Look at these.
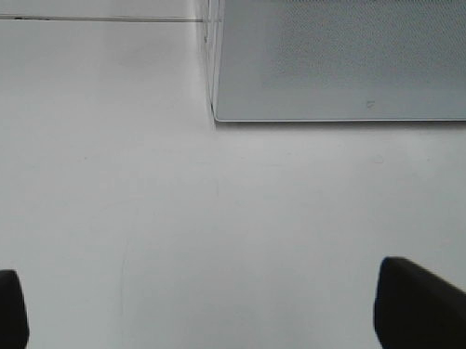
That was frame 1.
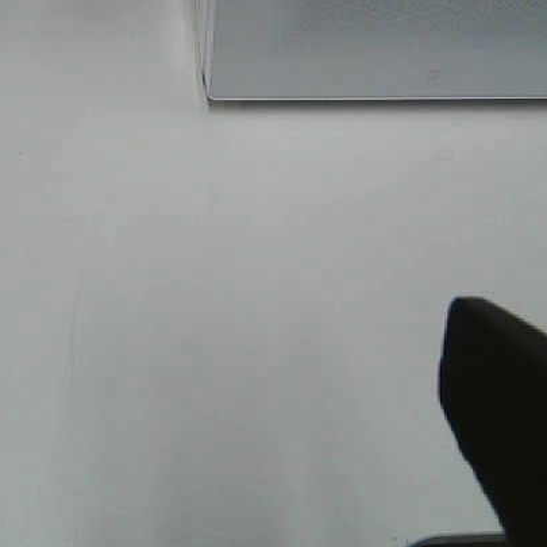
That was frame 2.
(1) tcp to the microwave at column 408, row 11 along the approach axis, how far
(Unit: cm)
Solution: About 39.2 cm.
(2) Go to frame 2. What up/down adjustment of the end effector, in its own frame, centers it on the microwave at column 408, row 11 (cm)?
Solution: Up by 4.0 cm.
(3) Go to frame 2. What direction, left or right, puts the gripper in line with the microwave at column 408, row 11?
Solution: Right.
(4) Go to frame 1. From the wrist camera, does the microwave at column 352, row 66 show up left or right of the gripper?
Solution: Right.
